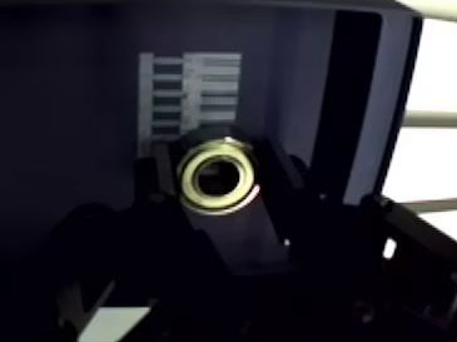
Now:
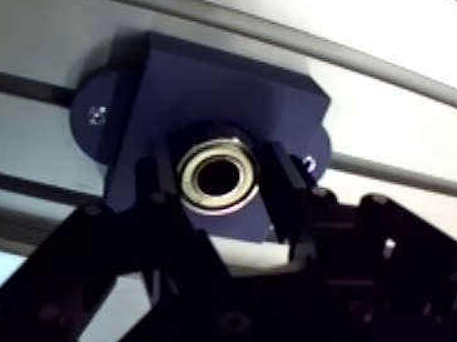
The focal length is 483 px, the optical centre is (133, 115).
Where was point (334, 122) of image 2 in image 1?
out of view
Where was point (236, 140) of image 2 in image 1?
moved
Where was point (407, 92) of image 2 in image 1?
out of view
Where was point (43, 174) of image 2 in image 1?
out of view
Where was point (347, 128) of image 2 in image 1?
out of view
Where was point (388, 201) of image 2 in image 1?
on the gripper
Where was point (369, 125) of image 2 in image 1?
out of view
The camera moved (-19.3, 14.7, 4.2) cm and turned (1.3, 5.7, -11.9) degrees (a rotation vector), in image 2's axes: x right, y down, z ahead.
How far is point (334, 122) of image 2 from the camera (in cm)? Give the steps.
Match in image 1: out of view, so can't triangulate
Estimated depth ≈ 21.0 cm
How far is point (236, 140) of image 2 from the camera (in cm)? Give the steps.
Match in image 1: it moved, so can't triangulate
Estimated depth ≈ 17.3 cm
